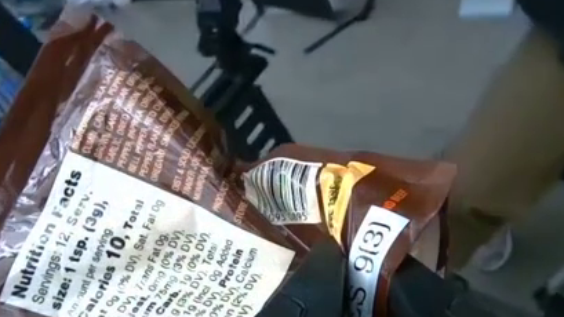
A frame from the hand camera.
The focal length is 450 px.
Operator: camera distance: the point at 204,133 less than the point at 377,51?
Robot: yes
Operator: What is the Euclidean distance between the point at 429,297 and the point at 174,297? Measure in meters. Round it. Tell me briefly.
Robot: Estimated: 0.08 m.
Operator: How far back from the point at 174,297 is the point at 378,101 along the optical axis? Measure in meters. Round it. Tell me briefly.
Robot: by 1.76 m
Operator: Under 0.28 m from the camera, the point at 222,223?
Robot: yes
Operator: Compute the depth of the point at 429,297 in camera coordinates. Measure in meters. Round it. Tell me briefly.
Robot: The camera is 0.07 m from the point at 429,297.
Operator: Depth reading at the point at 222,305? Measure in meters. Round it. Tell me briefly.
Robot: The camera is 0.13 m from the point at 222,305.
